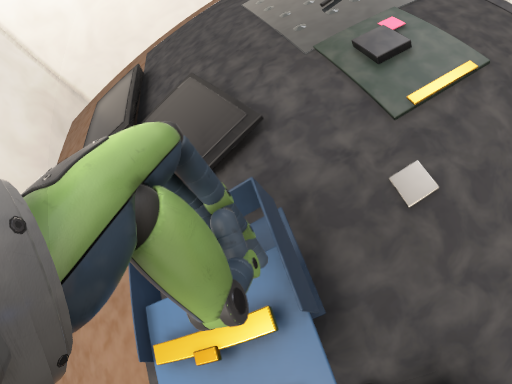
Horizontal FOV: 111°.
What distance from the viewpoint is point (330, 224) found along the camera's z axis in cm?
32.8

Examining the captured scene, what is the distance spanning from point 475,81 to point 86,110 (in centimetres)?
173.1

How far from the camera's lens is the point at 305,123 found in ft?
1.397

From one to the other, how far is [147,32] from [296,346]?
2141 millimetres

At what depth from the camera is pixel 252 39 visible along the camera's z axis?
2.178 ft

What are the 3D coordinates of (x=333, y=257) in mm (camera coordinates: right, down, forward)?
(94, 80, 307)

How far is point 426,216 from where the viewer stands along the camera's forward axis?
271 millimetres

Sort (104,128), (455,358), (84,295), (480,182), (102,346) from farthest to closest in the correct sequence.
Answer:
(104,128) > (102,346) > (480,182) > (455,358) > (84,295)

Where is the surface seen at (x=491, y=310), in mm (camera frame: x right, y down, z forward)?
(253, 127, 184)

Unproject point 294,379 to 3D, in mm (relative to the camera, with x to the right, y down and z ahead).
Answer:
(36, 174, 202)

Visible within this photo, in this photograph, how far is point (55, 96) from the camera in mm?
1515

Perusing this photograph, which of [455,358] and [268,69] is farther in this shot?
[268,69]

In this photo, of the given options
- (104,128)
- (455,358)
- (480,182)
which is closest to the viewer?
(455,358)

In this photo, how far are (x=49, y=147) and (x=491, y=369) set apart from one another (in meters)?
1.997

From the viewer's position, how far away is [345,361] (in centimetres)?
24.1

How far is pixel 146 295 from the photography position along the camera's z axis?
0.338 m

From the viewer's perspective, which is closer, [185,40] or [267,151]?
[267,151]

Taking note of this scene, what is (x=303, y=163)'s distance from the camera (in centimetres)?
39.1

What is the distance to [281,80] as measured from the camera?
510mm

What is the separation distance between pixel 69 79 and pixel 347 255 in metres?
2.353

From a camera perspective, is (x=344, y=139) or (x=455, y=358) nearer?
(x=455, y=358)

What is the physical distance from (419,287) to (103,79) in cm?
234.7

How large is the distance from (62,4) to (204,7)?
117.9 centimetres
